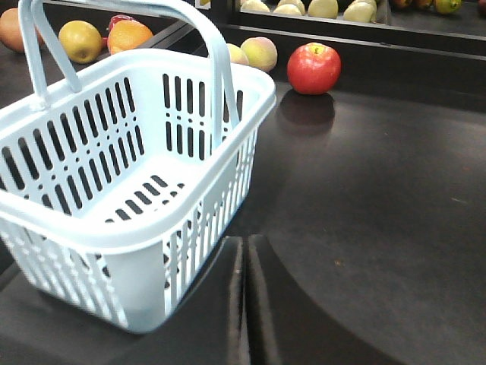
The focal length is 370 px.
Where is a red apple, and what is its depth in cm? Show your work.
Position in the image: (314, 64)
Endpoints: (287, 68), (340, 68)
Apparent size = 340 − 287 = 53 px
Real size ≈ 9.8 cm
Distance = focal length × real size ÷ apparent size = 370 × 9.8 ÷ 53 = 68.4 cm
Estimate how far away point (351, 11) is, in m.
0.988
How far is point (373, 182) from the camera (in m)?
0.520
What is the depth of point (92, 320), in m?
0.338
